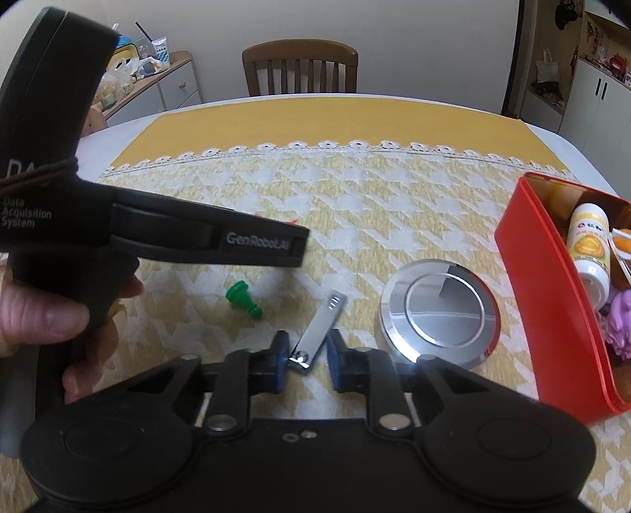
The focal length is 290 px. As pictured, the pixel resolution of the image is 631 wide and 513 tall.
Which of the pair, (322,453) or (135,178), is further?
(135,178)

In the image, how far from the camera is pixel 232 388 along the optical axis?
0.231ft

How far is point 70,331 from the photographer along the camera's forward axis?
3.14 inches

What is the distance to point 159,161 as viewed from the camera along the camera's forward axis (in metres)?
0.327

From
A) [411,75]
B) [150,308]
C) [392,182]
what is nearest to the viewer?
[150,308]

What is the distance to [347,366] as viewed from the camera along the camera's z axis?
9.8 cm

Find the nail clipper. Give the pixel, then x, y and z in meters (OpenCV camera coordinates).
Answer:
[317,331], at (0.005, 0.036, 0.170)

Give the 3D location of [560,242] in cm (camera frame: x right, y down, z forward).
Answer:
(15.0, -1.6, 12.7)

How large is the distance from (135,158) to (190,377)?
394mm

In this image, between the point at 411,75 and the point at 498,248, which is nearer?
the point at 498,248

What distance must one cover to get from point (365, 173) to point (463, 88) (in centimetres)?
106.5

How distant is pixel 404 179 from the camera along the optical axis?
0.266 metres

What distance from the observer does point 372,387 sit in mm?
73

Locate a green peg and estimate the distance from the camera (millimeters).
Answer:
[242, 297], 182 millimeters

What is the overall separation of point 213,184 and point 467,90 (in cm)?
116.8

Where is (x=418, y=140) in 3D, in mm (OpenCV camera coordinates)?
(131, -155, 313)

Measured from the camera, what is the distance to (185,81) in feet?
2.734

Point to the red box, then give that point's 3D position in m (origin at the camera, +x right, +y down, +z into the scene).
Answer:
(548,299), at (0.148, 0.019, 0.136)

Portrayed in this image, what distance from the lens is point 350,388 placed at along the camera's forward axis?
97mm

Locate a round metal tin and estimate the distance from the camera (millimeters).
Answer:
(440, 311), 150 millimeters
